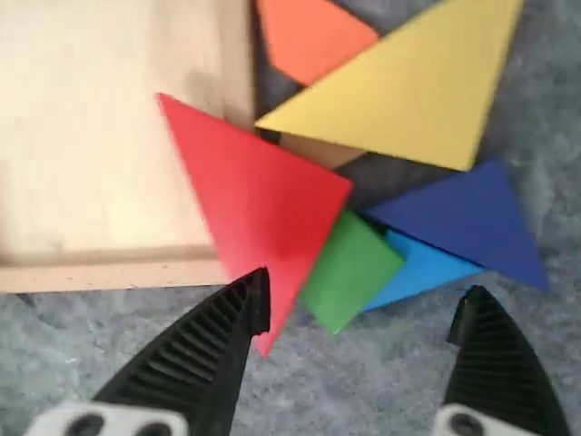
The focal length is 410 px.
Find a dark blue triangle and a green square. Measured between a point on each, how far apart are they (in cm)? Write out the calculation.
Dark blue triangle: pixel (463, 218), depth: about 14.2 cm
Green square: pixel (349, 268), depth: about 14.7 cm
Gap across the image: about 4.2 cm
Depth gap = 14.7 - 14.2 = 0.5 cm
Total distance = sqrt(gap across the image^2 + depth gap^2) = sqrt(4.2^2 + 0.5^2) = 4.2 cm
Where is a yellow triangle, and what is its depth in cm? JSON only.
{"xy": [418, 91], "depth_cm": 13.3}
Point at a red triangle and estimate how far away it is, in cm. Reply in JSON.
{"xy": [263, 204], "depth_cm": 14.1}
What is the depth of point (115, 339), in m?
0.180
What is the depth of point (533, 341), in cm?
15.2
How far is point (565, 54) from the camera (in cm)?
12.9
